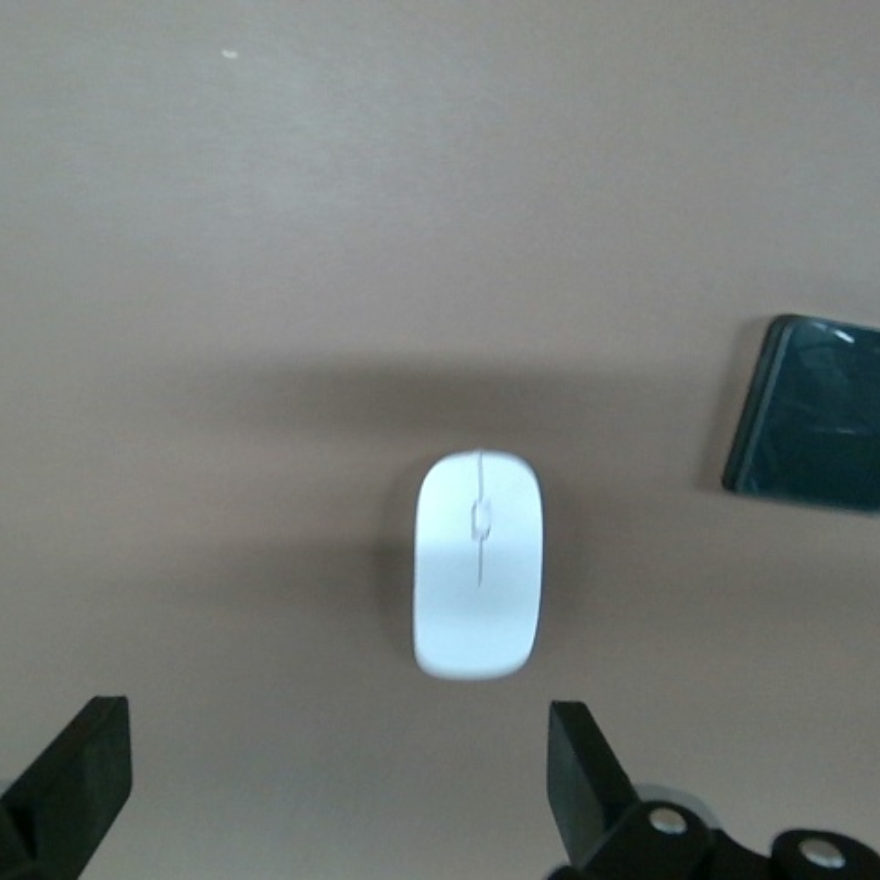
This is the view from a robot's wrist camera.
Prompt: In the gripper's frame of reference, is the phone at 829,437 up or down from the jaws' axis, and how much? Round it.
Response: Up by 5 centimeters.

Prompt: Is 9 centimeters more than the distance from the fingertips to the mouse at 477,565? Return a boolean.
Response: False

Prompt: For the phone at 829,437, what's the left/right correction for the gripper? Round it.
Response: Right by 21 centimeters.

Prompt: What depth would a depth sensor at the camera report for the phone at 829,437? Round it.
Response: 32 centimeters.

